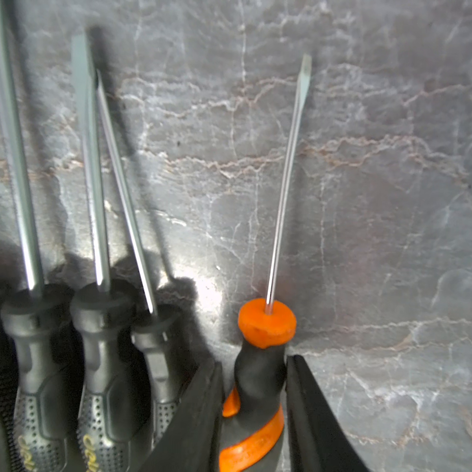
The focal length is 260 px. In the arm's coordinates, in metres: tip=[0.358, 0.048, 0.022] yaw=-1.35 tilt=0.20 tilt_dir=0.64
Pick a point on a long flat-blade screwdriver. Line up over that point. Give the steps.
Long flat-blade screwdriver: pixel (35, 313)
Going straight down, the gripper lands at: (252, 379)
Offset right in the image ~ -0.076 m
Offset up in the image ~ 0.023 m
Image right, in the arm's axes = (cos(yaw), sin(yaw)) = (cos(-1.35), sin(-1.35)) = (0.219, -0.976)
Image up, in the arm's axes = (-sin(yaw), cos(yaw)) = (0.976, 0.219)
Move = offset right * image right + offset up * image up = -0.076 * (0.219, -0.976) + 0.023 * (0.976, 0.219) = (0.006, 0.079) m
Target = tip + move = (0.358, 0.048) + (0.006, 0.079) = (0.364, 0.127) m
Length of the move = sqrt(0.006**2 + 0.079**2) = 0.079 m
Lined up before moving (within 0.02 m)? 0.079 >= 0.02, so no
